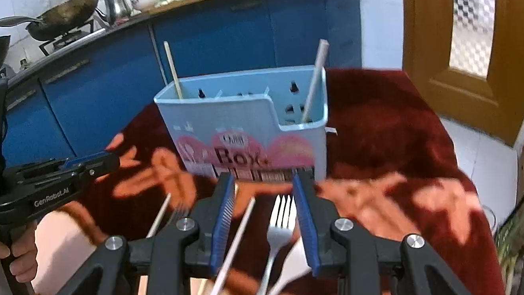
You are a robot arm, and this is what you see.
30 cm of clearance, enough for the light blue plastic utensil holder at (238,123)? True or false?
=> true
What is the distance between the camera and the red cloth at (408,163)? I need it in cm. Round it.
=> 27 cm
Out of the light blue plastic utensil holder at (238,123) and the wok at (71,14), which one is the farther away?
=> the wok
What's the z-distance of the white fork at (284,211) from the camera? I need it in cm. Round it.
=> 23 cm
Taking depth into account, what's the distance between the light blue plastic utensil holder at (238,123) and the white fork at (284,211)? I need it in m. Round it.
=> 0.10 m
